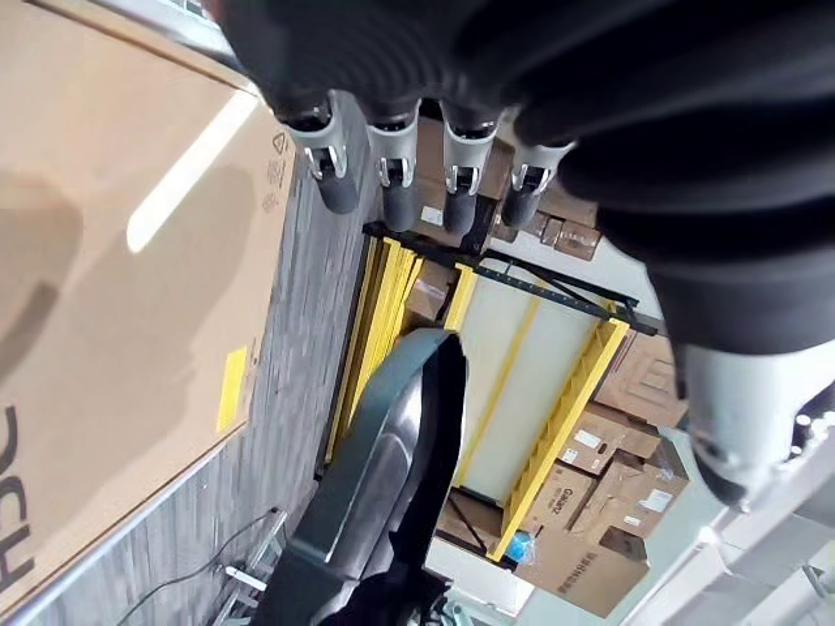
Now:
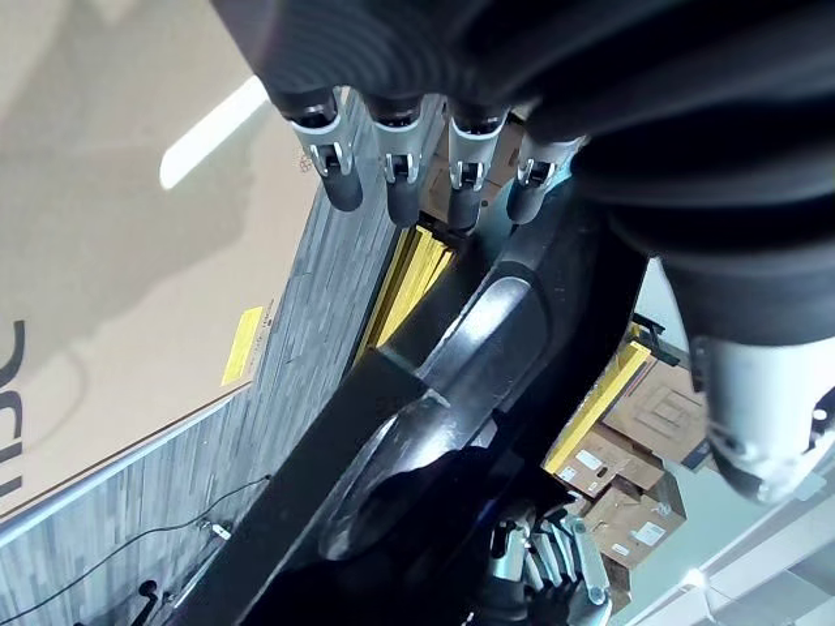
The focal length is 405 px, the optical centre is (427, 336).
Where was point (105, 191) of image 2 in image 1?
[75, 267]
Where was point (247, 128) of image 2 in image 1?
[205, 182]
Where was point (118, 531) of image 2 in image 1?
[129, 591]
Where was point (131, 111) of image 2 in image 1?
[90, 188]
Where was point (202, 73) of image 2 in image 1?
[154, 140]
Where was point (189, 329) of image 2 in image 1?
[176, 383]
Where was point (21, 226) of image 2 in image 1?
out of view
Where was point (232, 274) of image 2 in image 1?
[211, 322]
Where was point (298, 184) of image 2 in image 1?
[262, 225]
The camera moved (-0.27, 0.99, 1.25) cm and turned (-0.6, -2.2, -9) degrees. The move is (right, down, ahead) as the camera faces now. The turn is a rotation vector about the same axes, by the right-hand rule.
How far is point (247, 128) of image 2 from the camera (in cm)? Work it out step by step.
Match in image 1: (205, 182)
Lens distortion: small
With the camera's turn undone = (205, 182) rotated by (0.6, 2.2, 9) degrees = (250, 149)
Parallax in y = 149 - 128 = 21 px
Pixels from centre = 149 - 336 = -187 px
Depth = (focal length * move down - pixels from centre * move ahead) / parallax = (405 * 0.99 - (-187) * 1.25) / 21 = (400.95 - (-233.75)) / 21 = 634.7 / 21 = 30.2 cm
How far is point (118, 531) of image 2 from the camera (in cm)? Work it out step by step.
Match in image 1: (129, 591)
Lens distortion: small
With the camera's turn undone = (129, 591) rotated by (0.6, 2.2, 9) degrees = (120, 531)
Parallax in x = 120 - 118 = 2 px, too small to triangulate
Estimated depth ≈ 134.4 cm
